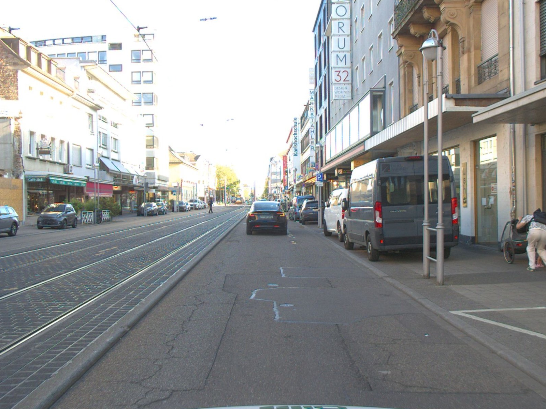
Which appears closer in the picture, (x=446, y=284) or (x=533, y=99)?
(x=446, y=284)

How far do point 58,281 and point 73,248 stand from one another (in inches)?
308

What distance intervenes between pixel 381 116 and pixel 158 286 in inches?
936

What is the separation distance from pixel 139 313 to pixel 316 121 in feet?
191

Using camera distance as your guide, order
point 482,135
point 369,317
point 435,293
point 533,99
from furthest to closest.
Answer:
1. point 482,135
2. point 533,99
3. point 435,293
4. point 369,317

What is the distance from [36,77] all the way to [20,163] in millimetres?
6587

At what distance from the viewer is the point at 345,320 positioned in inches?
282

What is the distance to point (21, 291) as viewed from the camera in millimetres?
8871

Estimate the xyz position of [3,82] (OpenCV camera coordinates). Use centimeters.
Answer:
(-1832, -791, 3751)

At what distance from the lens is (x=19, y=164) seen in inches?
1488

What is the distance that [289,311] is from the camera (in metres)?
7.69

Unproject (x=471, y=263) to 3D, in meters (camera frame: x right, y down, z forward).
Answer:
(4.36, 1.24, 12.08)

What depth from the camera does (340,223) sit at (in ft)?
67.9

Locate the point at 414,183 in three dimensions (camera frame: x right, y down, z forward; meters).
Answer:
(3.37, -0.49, 13.08)

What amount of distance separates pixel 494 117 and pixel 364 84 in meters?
23.1

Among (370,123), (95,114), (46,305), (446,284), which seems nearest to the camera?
(46,305)

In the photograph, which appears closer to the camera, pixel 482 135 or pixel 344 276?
pixel 344 276

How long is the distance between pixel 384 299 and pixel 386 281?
207 centimetres

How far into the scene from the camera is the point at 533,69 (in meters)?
13.4

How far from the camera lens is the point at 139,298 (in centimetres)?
804

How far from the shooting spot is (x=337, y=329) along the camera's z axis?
665 centimetres

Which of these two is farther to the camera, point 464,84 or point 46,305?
point 464,84

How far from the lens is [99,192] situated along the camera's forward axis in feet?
166
